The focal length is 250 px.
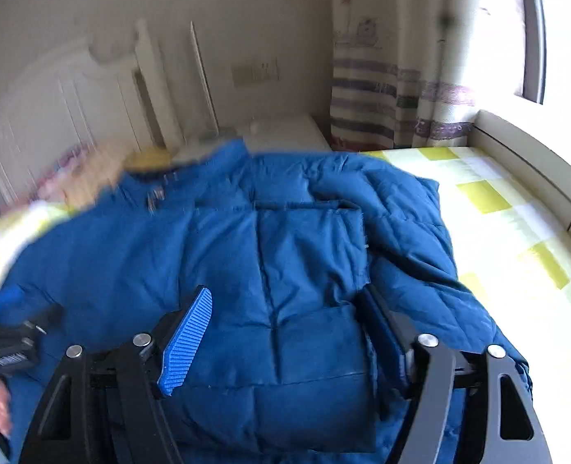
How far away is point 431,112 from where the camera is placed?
0.30 m

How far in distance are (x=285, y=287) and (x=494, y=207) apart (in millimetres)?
247

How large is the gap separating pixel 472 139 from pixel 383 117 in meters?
0.33

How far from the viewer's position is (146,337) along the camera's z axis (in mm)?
71

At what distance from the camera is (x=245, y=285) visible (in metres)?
0.12

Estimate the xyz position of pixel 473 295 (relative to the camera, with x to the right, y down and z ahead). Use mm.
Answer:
(109, 38, 116)

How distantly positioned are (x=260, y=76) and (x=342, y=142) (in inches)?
17.12

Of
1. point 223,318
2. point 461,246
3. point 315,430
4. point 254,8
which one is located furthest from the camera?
point 254,8

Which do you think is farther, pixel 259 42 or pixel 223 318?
pixel 259 42

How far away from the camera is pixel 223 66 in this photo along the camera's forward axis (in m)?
0.79

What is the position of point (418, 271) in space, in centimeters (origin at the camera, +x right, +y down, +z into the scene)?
(7.7, 2.3, 13.3)

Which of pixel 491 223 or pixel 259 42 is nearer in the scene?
pixel 491 223

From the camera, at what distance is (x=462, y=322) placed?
0.10 meters

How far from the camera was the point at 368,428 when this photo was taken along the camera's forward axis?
72mm

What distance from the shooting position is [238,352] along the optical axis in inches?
3.92

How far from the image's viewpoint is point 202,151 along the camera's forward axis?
802 mm

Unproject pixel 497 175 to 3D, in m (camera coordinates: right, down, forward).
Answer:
(0.287, -0.075, 0.250)

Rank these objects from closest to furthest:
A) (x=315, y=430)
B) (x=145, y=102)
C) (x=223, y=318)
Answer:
1. (x=315, y=430)
2. (x=223, y=318)
3. (x=145, y=102)

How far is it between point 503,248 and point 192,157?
833 mm

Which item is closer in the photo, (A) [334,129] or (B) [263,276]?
(B) [263,276]

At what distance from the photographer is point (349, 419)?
0.08 meters

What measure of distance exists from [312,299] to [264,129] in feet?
2.74

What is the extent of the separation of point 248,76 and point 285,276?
0.94 m
